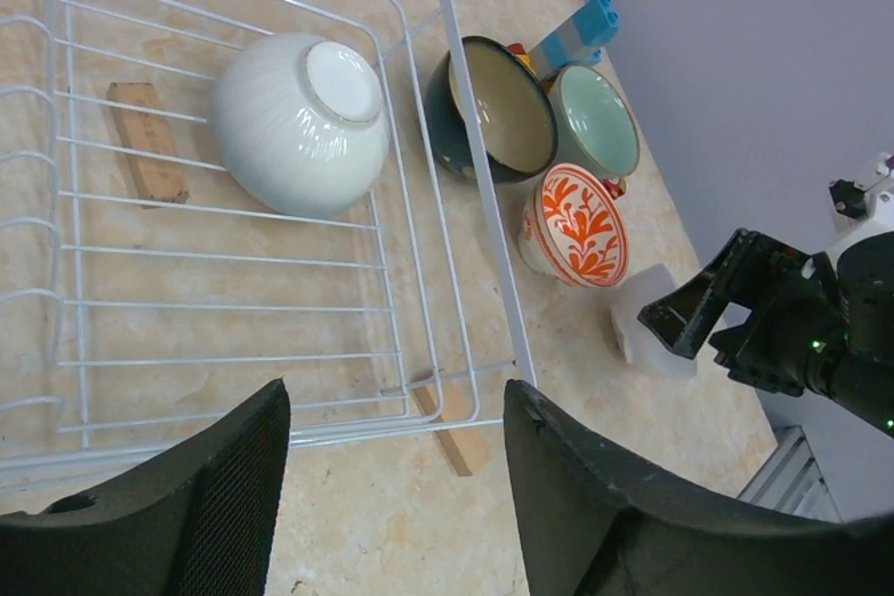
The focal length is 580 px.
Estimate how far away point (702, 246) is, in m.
0.77
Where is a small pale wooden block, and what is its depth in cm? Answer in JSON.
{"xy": [141, 127], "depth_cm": 33.8}
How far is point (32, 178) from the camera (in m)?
0.31
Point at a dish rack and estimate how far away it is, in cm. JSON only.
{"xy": [60, 314], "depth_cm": 29.4}
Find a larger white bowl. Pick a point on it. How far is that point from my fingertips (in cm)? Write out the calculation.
Where the fingertips would meet: at (397, 395), depth ≈ 14.9 cm
Larger white bowl: at (299, 119), depth ≈ 32.5 cm
Forward = object depth − fingertip depth = 32.5 − 14.9 = 17.6 cm
Right of the fingertips ≈ -5.5 cm
Down from the fingertips ≈ -13.3 cm
Distance = √(forward² + right² + down²) = √(17.6² + (-5.5)² + (-13.3)²) = 22.7 cm
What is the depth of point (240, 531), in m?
0.10
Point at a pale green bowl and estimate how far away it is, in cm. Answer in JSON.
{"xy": [593, 114], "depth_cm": 59.3}
